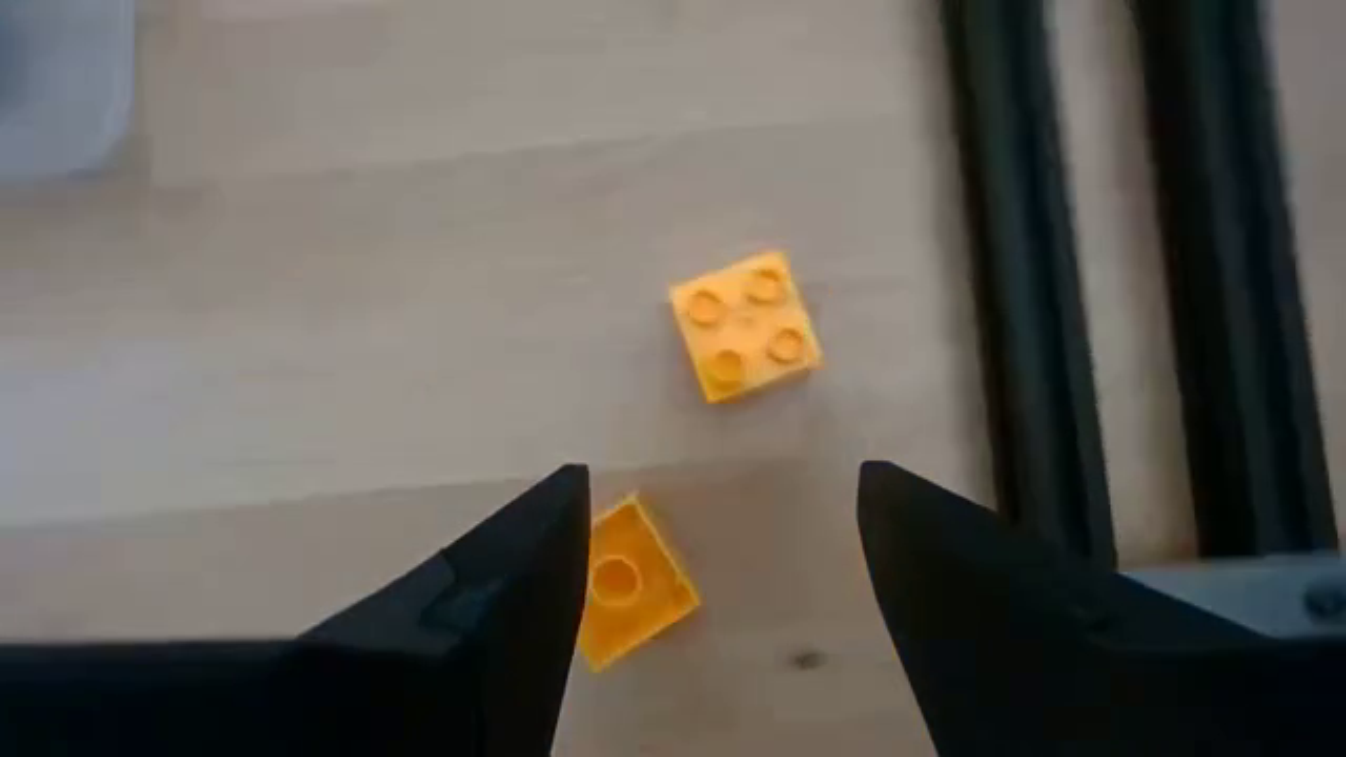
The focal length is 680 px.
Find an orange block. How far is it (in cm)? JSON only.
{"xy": [745, 326], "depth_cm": 17.9}
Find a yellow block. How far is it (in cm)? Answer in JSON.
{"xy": [642, 591], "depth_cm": 17.4}
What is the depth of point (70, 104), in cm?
20.3
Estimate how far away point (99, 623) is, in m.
0.199
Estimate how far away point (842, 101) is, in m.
0.200
